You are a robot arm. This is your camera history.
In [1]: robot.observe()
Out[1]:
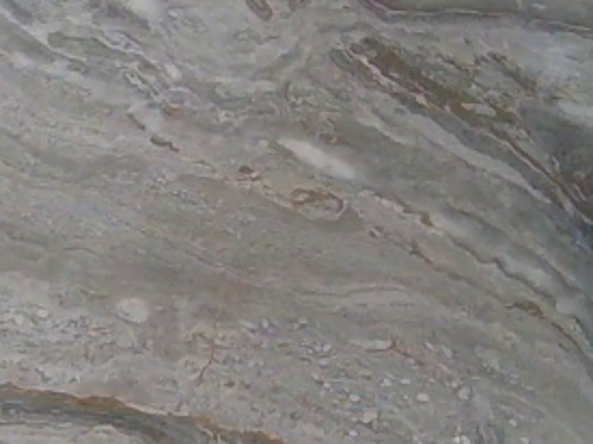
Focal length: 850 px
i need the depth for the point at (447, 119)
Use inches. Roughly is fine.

about 16 inches

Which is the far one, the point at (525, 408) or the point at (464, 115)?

the point at (464, 115)

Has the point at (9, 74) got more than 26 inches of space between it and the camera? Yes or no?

no

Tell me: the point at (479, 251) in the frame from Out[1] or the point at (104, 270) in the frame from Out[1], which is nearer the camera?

the point at (104, 270) in the frame from Out[1]

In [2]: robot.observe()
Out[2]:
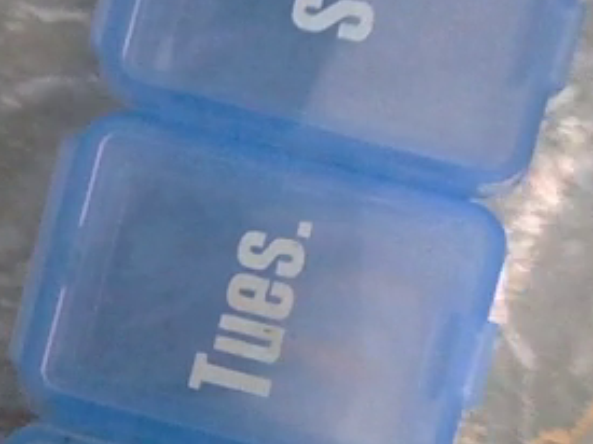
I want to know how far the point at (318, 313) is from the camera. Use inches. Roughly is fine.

about 3 inches

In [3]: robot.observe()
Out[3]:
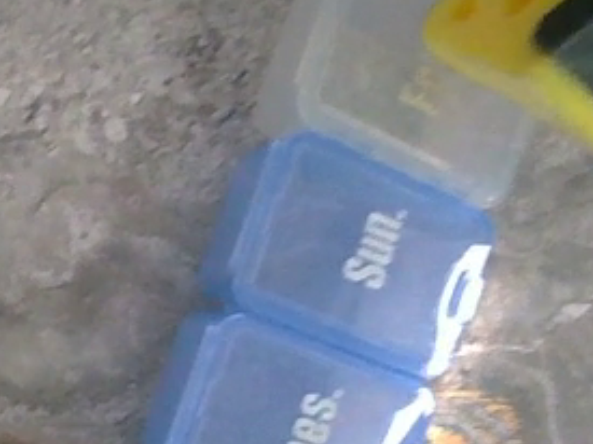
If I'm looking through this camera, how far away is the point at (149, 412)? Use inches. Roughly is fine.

about 5 inches

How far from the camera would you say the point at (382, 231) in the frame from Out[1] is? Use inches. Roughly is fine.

about 13 inches

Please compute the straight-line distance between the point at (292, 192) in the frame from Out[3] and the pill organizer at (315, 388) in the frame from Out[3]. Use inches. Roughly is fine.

about 1 inch

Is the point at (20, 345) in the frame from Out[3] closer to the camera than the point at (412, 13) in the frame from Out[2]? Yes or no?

no

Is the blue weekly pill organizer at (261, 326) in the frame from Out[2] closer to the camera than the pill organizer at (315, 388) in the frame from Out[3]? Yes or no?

yes

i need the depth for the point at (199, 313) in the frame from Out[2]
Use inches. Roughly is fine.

about 3 inches

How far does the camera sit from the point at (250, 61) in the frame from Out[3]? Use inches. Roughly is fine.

about 6 inches

